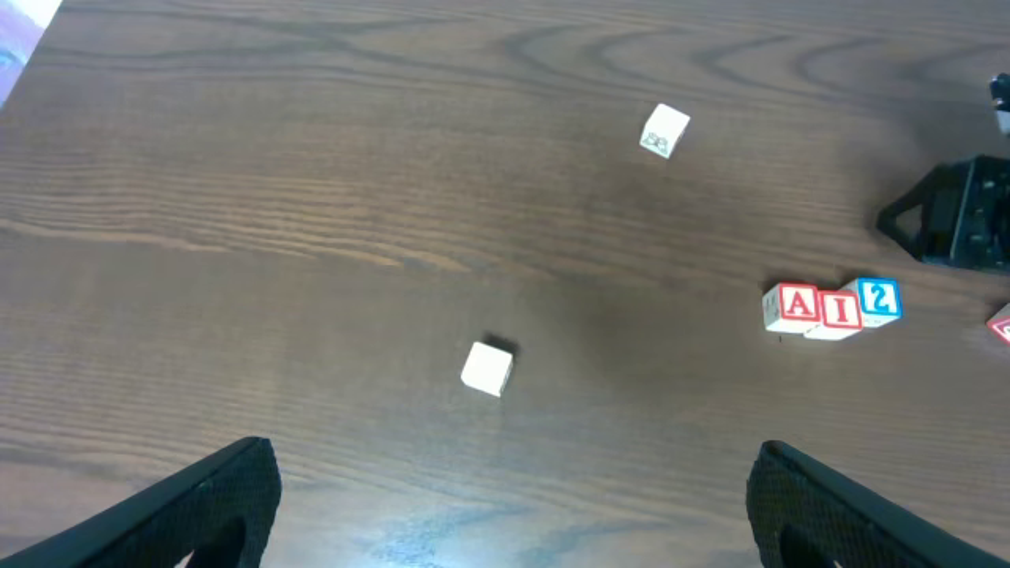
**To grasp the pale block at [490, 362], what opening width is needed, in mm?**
33 millimeters.

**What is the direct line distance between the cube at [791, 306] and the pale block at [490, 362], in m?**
0.233 meters.

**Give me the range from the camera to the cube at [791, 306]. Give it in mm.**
388 millimeters.

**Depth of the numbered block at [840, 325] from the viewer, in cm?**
38.1 centimeters.

